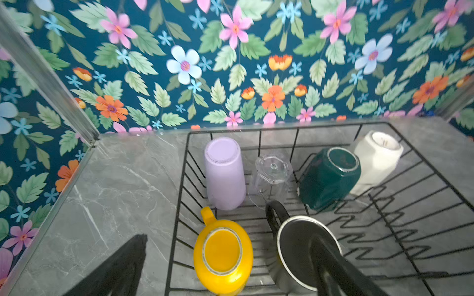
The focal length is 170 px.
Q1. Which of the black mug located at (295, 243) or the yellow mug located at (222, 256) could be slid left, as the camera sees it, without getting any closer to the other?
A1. The yellow mug.

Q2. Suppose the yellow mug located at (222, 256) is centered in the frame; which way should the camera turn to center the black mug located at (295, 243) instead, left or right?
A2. Right.

